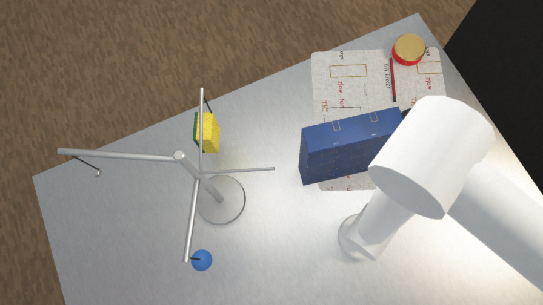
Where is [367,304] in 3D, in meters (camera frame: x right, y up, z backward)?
(0.222, -0.350, -0.889)

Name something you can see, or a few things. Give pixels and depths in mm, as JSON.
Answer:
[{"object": "sponge", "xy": [208, 132], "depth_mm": 821}, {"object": "pencil", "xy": [393, 79], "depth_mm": 1045}, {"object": "can", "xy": [408, 49], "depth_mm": 1039}, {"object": "box", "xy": [345, 144], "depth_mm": 709}]

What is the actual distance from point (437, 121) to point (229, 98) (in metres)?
0.768

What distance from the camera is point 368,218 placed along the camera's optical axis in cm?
61.6

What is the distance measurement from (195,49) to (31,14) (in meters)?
1.006

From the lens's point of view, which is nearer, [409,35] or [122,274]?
[122,274]

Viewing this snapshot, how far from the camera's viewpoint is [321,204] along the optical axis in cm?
96.1

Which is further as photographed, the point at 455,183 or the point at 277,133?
the point at 277,133

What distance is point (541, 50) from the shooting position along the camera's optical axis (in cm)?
108.7

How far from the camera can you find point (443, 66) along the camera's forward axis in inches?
41.68

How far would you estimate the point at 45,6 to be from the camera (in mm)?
2234

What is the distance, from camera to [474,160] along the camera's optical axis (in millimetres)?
346

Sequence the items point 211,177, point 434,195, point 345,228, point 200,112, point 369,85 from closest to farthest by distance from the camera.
point 434,195, point 200,112, point 345,228, point 211,177, point 369,85

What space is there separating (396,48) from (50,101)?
1817 millimetres

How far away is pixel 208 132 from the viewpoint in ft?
2.694

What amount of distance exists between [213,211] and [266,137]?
23.7 centimetres

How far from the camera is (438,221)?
3.073ft

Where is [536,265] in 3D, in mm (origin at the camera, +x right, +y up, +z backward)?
(244, -105, -355)
